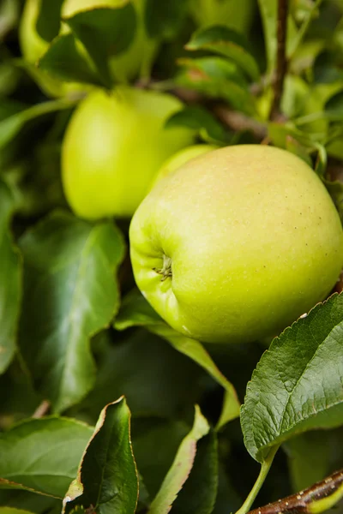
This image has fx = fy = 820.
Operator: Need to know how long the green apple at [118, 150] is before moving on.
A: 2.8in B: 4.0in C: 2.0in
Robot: A: 2.8in
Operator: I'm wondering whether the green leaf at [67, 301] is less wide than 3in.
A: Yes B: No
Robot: A: Yes
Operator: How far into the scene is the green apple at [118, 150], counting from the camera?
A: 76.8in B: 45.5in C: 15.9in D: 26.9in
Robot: C: 15.9in
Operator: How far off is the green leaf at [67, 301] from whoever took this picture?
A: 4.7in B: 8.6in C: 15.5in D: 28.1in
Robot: C: 15.5in
